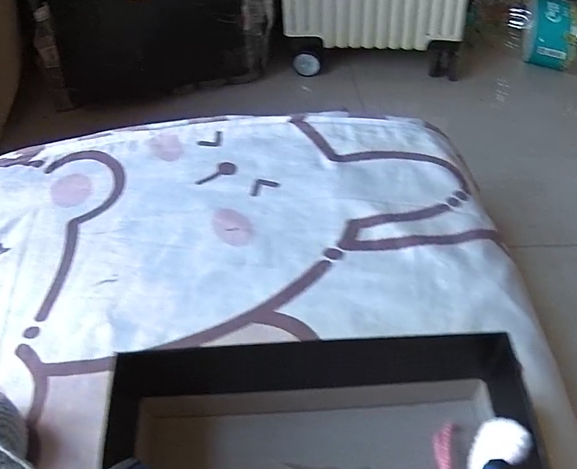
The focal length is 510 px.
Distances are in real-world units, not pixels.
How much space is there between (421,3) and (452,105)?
20.6cm

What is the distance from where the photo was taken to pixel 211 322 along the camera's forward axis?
331mm

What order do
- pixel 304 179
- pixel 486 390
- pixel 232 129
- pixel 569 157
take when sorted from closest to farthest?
pixel 486 390, pixel 304 179, pixel 232 129, pixel 569 157

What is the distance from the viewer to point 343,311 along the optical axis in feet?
1.092

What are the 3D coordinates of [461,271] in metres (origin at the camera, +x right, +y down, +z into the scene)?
(0.125, 0.024, 0.356)

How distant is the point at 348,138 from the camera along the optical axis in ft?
1.569

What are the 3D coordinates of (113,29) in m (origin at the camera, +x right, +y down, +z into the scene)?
(-0.308, -0.376, 0.825)

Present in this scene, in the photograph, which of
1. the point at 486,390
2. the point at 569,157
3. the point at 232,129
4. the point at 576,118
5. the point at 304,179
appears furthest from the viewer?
the point at 576,118

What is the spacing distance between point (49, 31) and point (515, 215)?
84.9cm

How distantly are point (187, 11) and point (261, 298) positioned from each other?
2.205 feet

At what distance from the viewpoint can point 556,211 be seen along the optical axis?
26.19 inches

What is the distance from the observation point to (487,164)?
748 millimetres

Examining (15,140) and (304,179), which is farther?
(15,140)

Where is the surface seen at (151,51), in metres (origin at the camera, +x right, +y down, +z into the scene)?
(-0.245, -0.338, 0.862)

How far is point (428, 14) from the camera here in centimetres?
88.0

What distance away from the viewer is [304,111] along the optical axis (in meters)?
0.869

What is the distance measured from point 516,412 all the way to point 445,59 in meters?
0.864

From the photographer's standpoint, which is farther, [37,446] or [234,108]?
[234,108]

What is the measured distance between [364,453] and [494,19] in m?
1.125

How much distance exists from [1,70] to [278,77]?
1.773ft

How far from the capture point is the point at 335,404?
0.897ft

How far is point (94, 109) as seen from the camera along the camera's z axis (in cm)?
92.5
